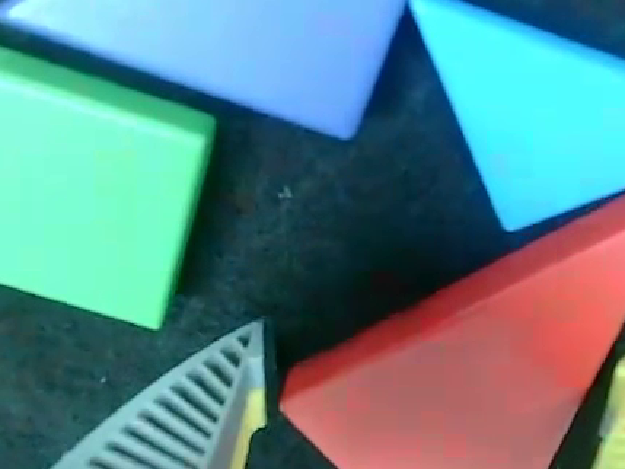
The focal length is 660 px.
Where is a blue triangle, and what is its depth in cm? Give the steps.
Position in the image: (558, 117)
Edge pixels: (534, 223), (597, 49)
Apparent span = sqrt((597 - 534)**2 + (223 - 49)**2) = 185 px
Real span ~ 2.4 cm
Distance = focal length * real span / apparent span = 660 * 2.4 / 185 = 8.6 cm
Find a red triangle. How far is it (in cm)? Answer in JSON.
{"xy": [469, 393], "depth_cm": 10.9}
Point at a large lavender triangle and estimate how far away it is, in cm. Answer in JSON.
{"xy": [252, 0], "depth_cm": 7.5}
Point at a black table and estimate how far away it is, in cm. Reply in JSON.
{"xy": [338, 232], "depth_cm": 10.7}
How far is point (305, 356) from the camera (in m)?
0.121
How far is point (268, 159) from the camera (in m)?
0.101
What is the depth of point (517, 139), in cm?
8.5
